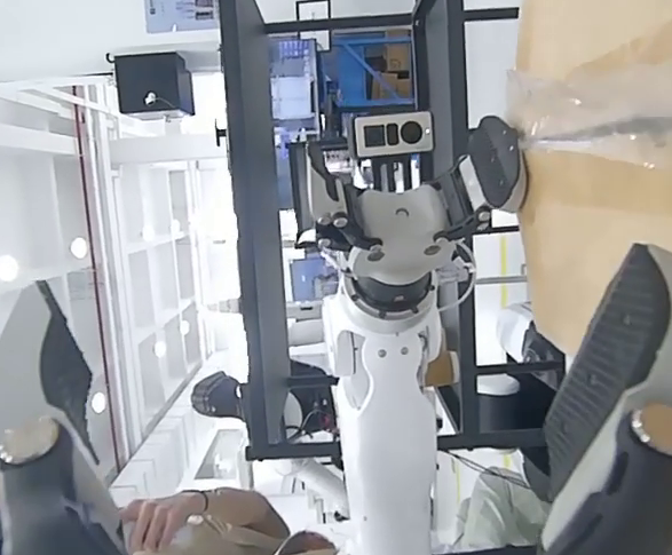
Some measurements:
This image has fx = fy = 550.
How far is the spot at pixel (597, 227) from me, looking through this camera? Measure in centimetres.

The depth is 25.2 centimetres.

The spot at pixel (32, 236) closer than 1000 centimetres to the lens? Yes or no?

Yes

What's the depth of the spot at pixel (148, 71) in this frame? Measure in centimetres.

Depth: 356.0 centimetres.

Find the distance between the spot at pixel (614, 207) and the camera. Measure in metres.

Around 0.234 metres.

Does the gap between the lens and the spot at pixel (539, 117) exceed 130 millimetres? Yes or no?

Yes

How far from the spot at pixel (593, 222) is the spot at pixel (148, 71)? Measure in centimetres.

I'd say 381.8 centimetres.

